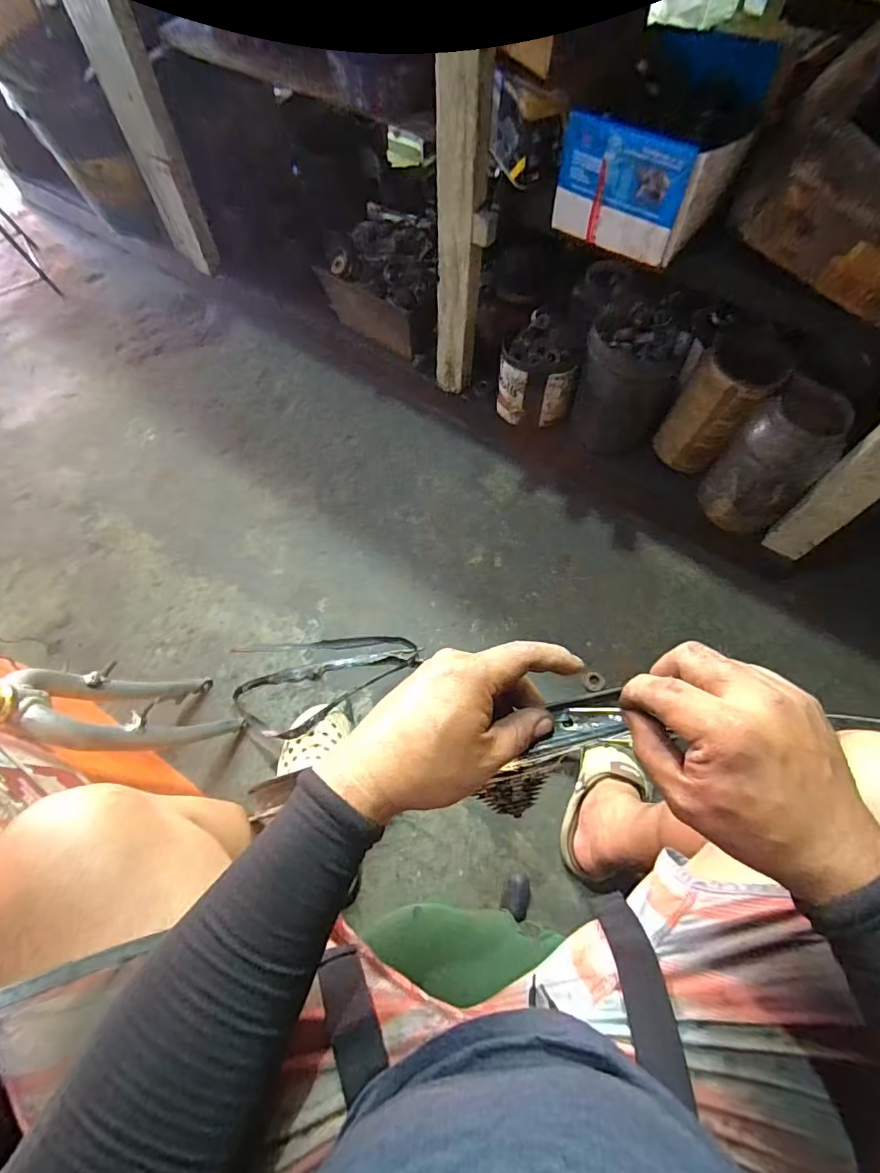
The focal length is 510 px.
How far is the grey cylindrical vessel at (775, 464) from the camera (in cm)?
85.6
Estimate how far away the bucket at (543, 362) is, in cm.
101.5
